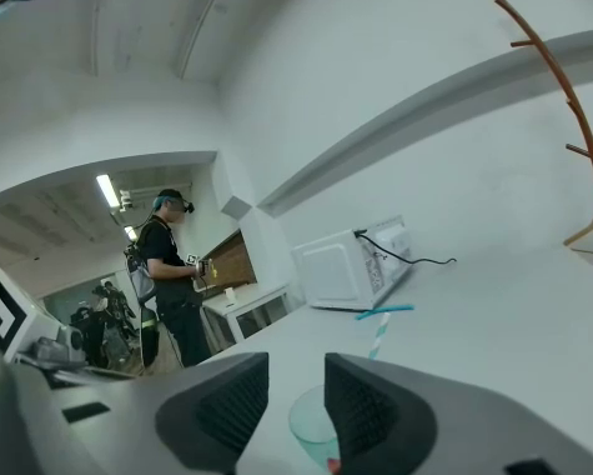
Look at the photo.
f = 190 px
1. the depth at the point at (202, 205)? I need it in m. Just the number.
3.14
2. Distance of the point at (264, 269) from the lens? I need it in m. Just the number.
1.83
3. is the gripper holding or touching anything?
it looks like the gripper's fingers are around a clear greenish cup, though it's hard to tell if they're actually touching it.
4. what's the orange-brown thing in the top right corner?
it's part of a wooden stand or rack with short pegs sticking out.
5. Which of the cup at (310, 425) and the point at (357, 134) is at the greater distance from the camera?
point at (357, 134)
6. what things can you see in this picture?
there's a person wearing headgear and a backpack, a white boxy appliance with a black cord, tables, a clear greenish cup, straws and a wooden rack.
